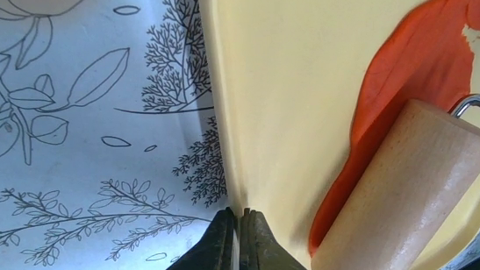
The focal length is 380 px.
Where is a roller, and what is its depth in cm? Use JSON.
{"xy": [435, 151], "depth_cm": 14.9}
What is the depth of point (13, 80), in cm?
8.6
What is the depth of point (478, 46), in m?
0.17
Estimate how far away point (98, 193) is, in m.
0.12
